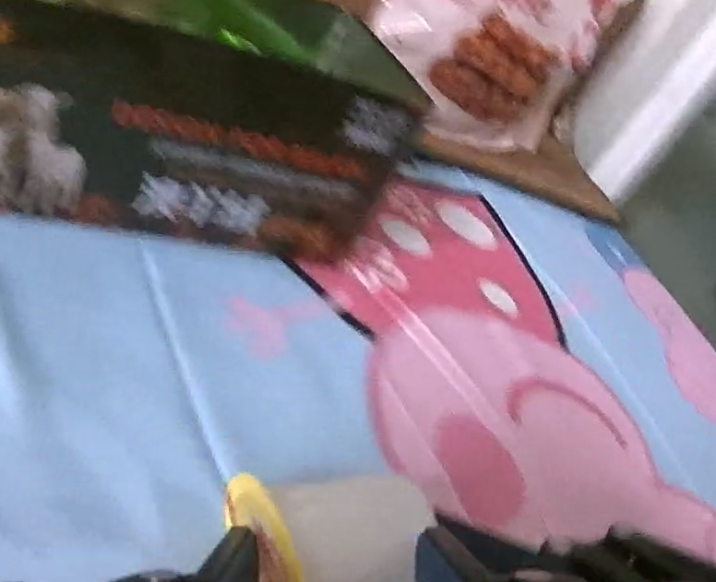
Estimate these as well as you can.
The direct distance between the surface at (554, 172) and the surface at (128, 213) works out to 16.6 inches.
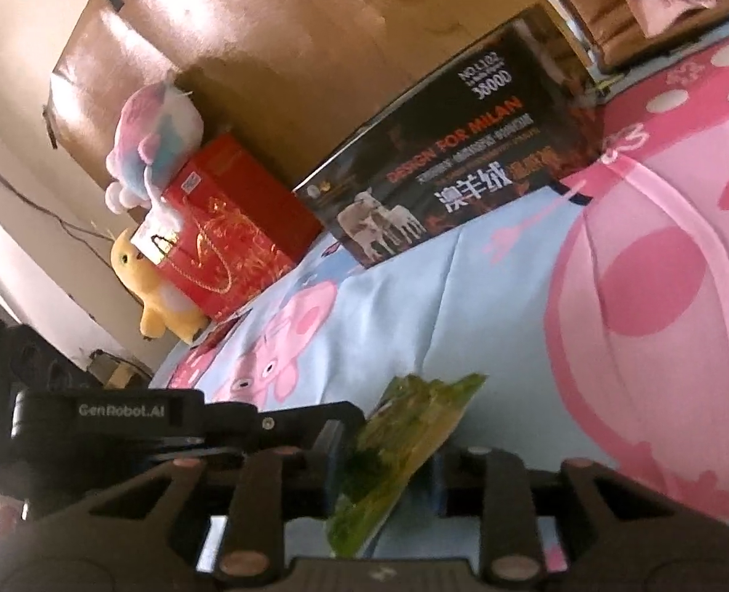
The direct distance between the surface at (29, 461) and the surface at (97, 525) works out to 5.1 inches.
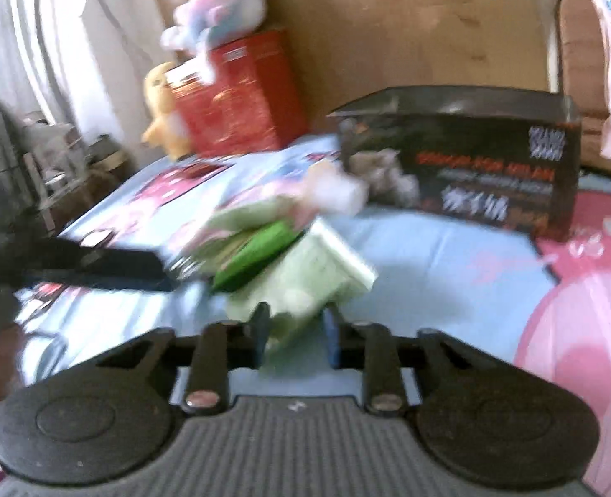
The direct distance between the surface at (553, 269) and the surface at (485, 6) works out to 13.5 inches.
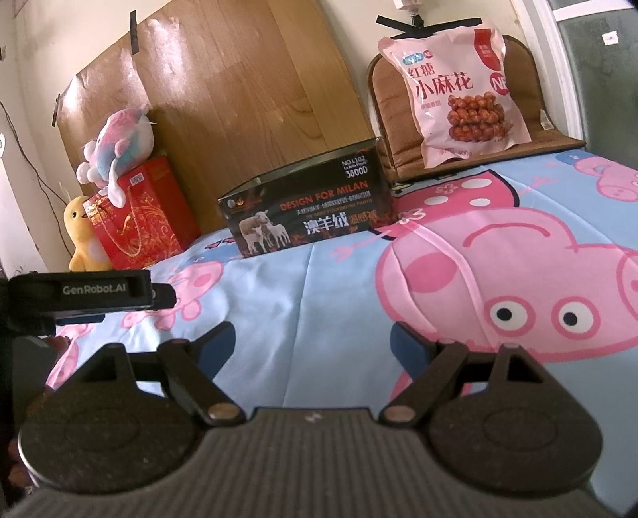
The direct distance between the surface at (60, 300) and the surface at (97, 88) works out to 27.7 inches.
